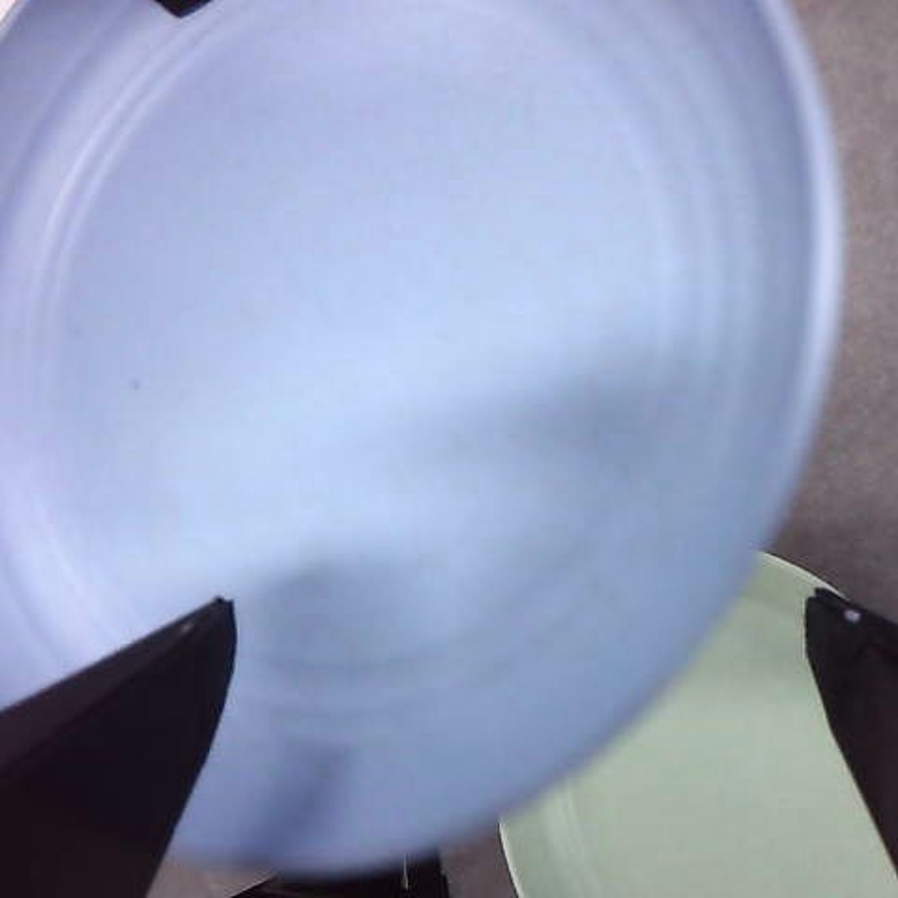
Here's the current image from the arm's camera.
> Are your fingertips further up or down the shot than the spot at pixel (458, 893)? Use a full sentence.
In the shot, the fingertips appear further up.
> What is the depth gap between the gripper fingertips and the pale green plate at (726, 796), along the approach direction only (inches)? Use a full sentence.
To be level with the pale green plate at (726, 796), the gripper must still advance 6.1 in.
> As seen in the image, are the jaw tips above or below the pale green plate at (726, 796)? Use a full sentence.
The jaw tips appear above the pale green plate at (726, 796) in the image.
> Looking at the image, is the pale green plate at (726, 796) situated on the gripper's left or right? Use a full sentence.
To bring the tool in line with the pale green plate at (726, 796), nudge it right.
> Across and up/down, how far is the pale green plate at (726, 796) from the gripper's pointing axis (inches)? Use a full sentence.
Aligning the claw with the pale green plate at (726, 796) in the gripper's frame takes 3.2 in right and 6.9 in down.
